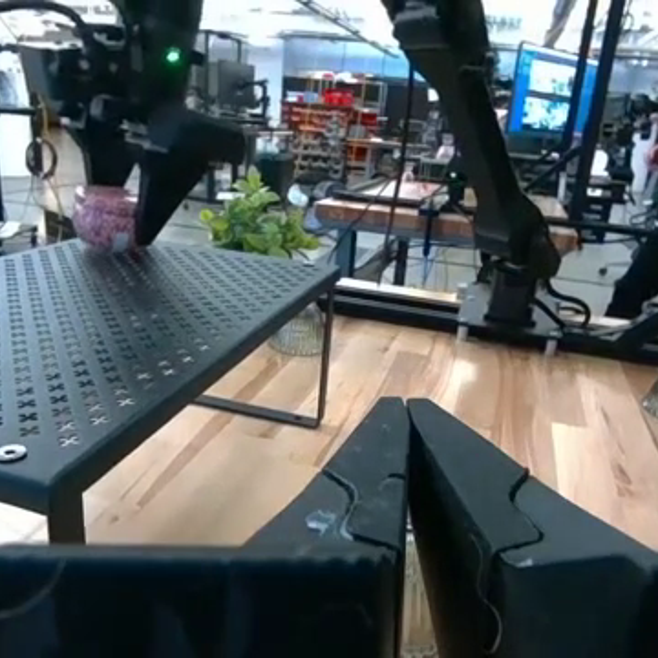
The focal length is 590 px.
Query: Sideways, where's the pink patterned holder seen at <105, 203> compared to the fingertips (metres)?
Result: I'd say 0.191 m to the left.
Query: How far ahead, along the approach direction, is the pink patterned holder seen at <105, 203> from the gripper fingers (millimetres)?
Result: It's 339 mm.
